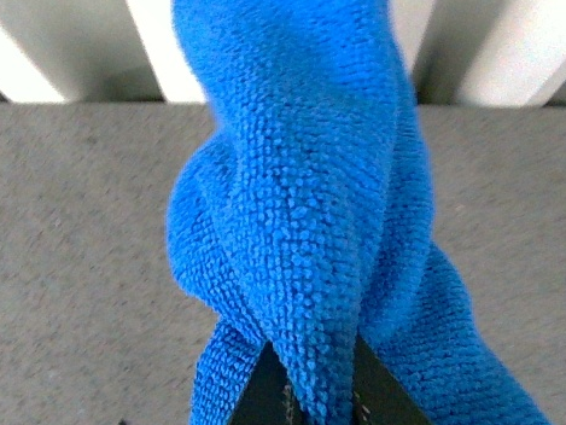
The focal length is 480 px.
(1) Camera-to-point at (169, 327) range?
Solution: roughly 365 millimetres
(2) Depth to the point at (171, 411), please.
Solution: roughly 341 millimetres
(3) Roughly how far is the point at (223, 361) from the point at (459, 411) in the actual scene?
Solution: roughly 51 millimetres
(4) Which is nearest the camera out of the point at (223, 361) and the point at (168, 405)?
Solution: the point at (223, 361)
(5) Could you estimate how far the point at (50, 357) is from the camera?
Solution: roughly 357 millimetres
(6) what depth is the point at (305, 257) at
Solution: roughly 76 millimetres
